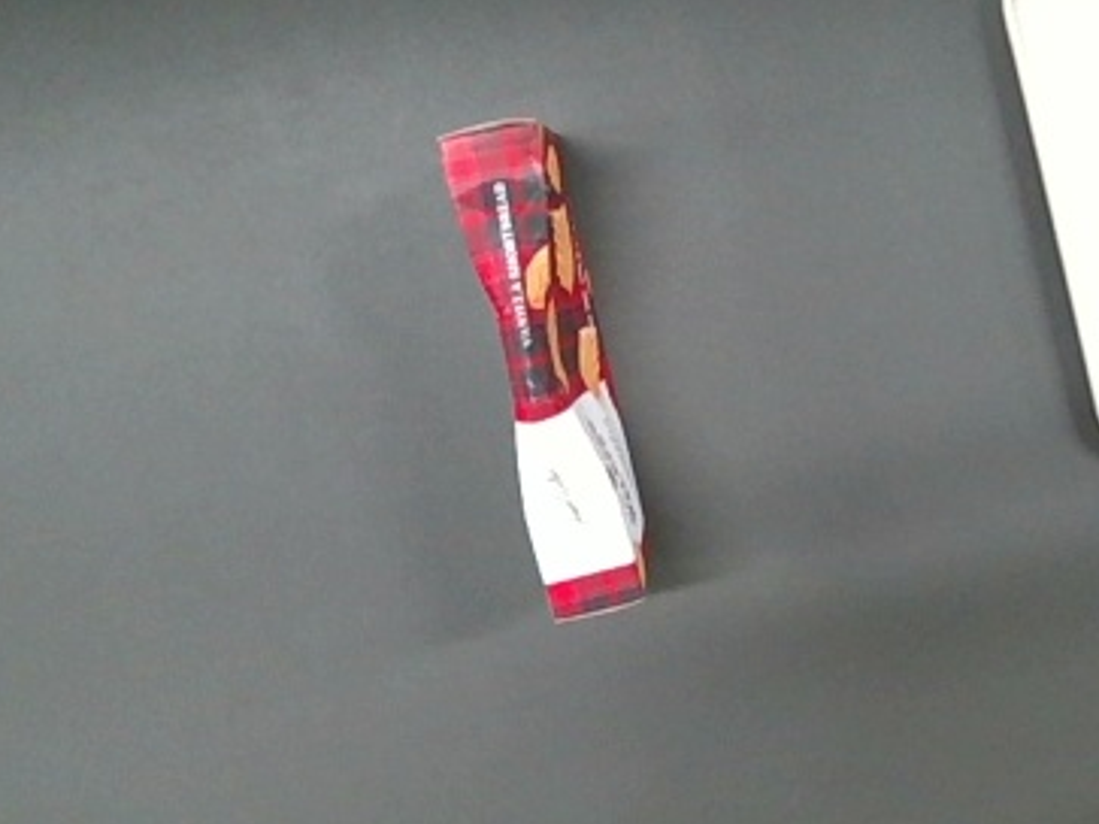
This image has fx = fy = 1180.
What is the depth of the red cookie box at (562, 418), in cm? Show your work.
Real size ~ 21.7 cm
Edges: (492, 122), (608, 611)
Size in pixels = sqrt((608 - 492)**2 + (611 - 122)**2) = 503 px
Depth = focal length * real size / size in pixels = 1180 * 21.7 / 503 = 50.9 cm
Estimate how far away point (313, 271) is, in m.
0.575
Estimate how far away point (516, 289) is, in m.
0.491
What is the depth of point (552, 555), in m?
0.519
